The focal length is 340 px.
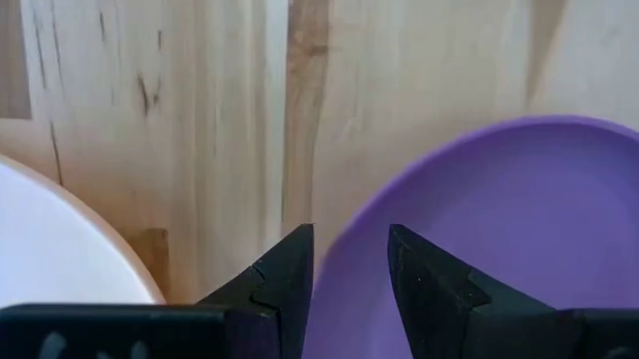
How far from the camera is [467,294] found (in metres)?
0.06

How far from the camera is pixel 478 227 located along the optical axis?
0.487ft

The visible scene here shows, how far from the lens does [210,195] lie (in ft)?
0.44

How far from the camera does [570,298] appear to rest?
0.16 m

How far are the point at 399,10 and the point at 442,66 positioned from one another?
0.03 meters

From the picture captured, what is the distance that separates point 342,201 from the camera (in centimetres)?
14.4

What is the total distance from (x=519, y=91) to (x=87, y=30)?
0.17 meters

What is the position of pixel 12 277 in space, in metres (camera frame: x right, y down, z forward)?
(-0.115, 0.037, 0.127)

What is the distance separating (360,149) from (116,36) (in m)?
0.10

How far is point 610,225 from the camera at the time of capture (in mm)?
156

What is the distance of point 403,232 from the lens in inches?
3.84

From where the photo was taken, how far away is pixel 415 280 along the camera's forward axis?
0.267ft

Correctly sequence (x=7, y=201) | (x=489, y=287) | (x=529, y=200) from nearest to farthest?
1. (x=489, y=287)
2. (x=7, y=201)
3. (x=529, y=200)

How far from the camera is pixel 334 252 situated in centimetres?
14.1

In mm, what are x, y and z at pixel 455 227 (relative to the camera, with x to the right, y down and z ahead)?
(60, 21, 147)

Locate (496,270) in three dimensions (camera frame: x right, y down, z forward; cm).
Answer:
(8.2, 4.2, 15.4)

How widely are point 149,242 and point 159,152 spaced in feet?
0.12

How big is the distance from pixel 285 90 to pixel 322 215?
0.175 feet

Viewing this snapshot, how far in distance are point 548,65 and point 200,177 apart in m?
0.16

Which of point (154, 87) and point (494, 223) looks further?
point (494, 223)

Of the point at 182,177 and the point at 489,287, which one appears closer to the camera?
the point at 489,287

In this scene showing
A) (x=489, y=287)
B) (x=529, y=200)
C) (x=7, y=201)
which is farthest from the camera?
(x=529, y=200)
